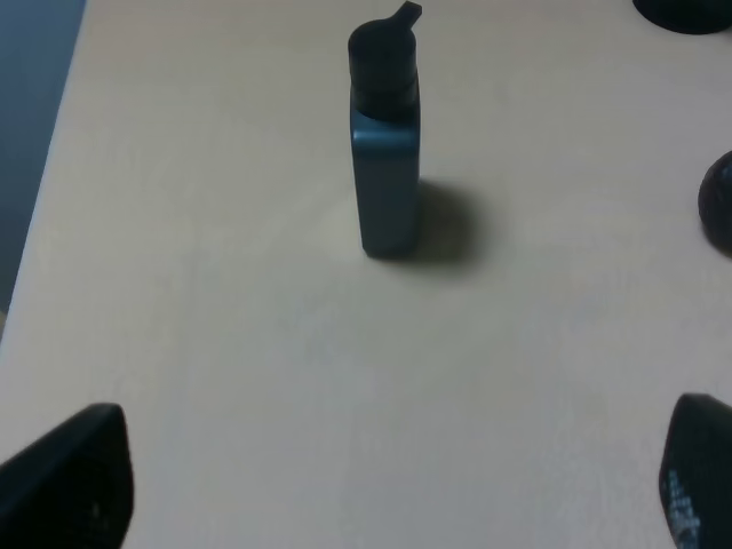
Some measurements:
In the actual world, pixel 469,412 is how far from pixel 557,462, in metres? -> 0.050 metres
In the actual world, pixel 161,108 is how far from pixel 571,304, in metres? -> 0.307 metres
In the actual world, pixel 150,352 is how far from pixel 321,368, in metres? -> 0.097 metres
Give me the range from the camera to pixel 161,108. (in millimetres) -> 488 millimetres
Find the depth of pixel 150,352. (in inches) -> 15.4 inches
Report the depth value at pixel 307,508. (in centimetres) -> 34.5 centimetres
